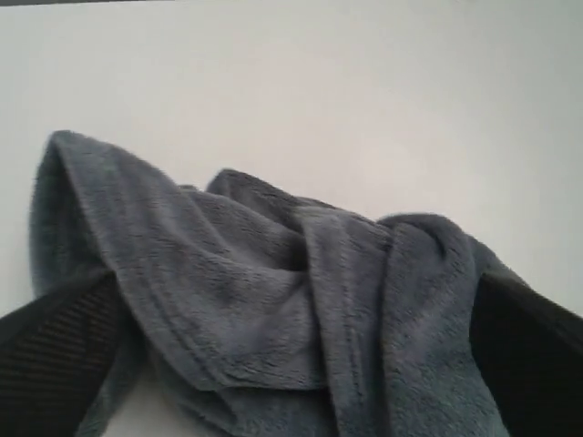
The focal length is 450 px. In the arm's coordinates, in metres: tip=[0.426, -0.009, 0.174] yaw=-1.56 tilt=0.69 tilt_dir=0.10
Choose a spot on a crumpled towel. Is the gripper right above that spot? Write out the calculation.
Crumpled towel: at (274, 301)
Spot straight below the gripper: (304, 338)
Gap right in the image ≈ -0.016 m
Gap up in the image ≈ 0.018 m
Image right, in the arm's axes = (cos(yaw), sin(yaw)) = (cos(-1.56), sin(-1.56)) = (0.011, -1.000)
Image up, in the arm's axes = (-sin(yaw), cos(yaw)) = (1.000, 0.011)
Move = gap right * image right + gap up * image up = -0.016 * (0.011, -1.000) + 0.018 * (1.000, 0.011) = (0.018, 0.016) m
New position = tip + move = (0.426, -0.009) + (0.018, 0.016) = (0.444, 0.007) m
Length of the move = sqrt(0.018^2 + 0.016^2) = 0.024 m
Lined up (within 0.02 m)? 0.024 >= 0.02, so no
